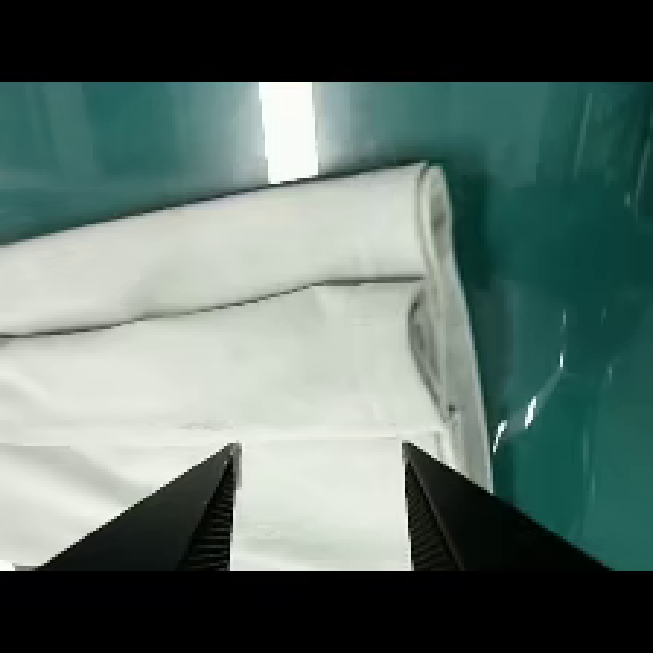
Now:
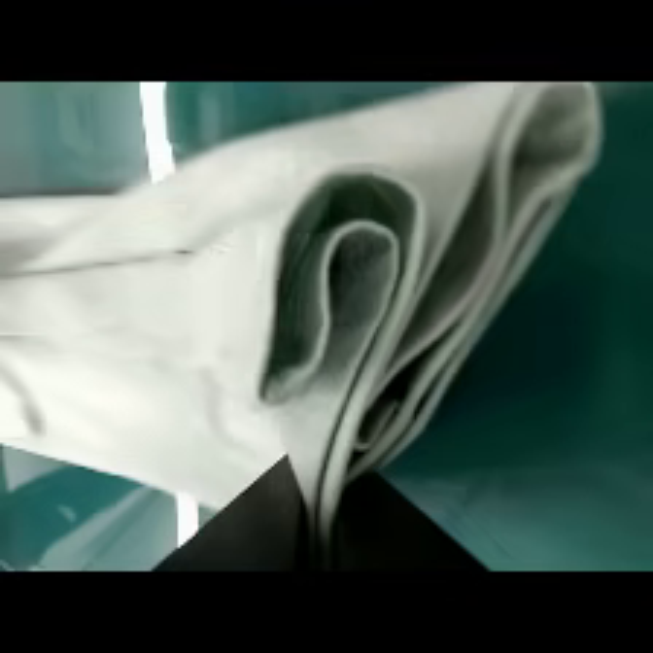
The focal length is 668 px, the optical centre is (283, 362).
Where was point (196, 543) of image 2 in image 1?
on the gripper
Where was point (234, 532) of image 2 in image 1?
on the gripper
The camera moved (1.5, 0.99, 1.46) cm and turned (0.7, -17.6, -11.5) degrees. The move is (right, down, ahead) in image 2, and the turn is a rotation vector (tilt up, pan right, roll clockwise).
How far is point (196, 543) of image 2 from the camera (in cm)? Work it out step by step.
Match in image 1: it moves with the camera, so can't triangulate
Depth ≈ 11.2 cm
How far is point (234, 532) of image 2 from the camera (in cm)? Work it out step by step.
Match in image 1: it moves with the camera, so can't triangulate
Depth ≈ 11.6 cm
